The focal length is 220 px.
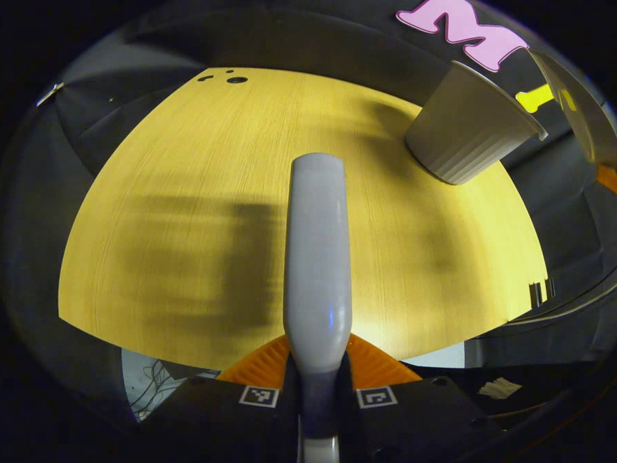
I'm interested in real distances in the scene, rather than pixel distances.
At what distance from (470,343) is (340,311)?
5.490 ft

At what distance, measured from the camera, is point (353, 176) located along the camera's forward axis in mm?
315

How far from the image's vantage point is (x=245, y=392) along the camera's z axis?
6.3 centimetres

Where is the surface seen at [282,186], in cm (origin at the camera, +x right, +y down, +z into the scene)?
(-3.4, -6.6, 27.6)

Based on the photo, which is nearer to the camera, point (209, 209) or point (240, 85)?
point (209, 209)

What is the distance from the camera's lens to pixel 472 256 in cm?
30.1

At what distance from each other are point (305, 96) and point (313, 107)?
0.058m

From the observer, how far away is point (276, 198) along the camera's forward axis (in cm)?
26.5

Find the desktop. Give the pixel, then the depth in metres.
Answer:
(170, 188), 0.240 metres

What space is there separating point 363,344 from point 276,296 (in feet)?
0.385

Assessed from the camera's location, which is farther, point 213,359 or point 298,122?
point 298,122

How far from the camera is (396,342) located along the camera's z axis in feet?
0.699

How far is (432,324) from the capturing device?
0.760 feet

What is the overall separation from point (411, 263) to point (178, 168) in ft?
1.153

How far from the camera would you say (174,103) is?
0.324m

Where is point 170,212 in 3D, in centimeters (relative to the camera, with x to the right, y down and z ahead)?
(-16.8, -2.6, 22.7)

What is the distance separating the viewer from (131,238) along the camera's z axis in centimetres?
20.0

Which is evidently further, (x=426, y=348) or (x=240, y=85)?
(x=240, y=85)

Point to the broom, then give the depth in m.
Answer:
[317, 250], 0.114 m

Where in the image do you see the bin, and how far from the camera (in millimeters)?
(468,130), 244 millimeters
